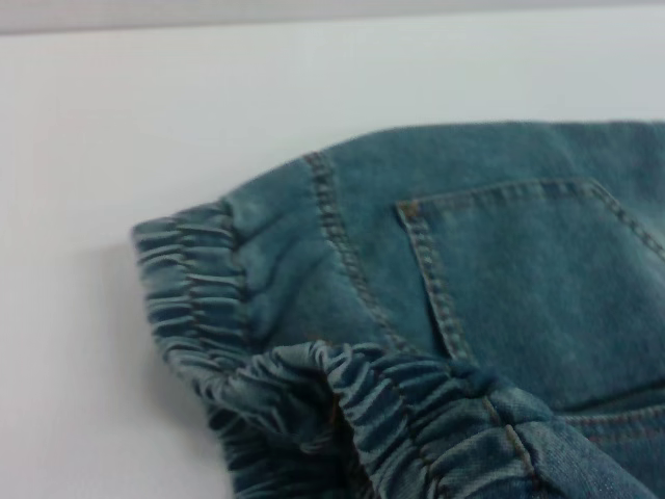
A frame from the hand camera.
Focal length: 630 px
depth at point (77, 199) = 31.6 cm.
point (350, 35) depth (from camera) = 40.8 cm.
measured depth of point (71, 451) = 25.7 cm.
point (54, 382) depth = 27.1 cm.
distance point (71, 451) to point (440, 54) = 31.6 cm.
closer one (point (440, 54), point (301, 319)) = Point (301, 319).
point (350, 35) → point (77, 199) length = 20.2 cm.
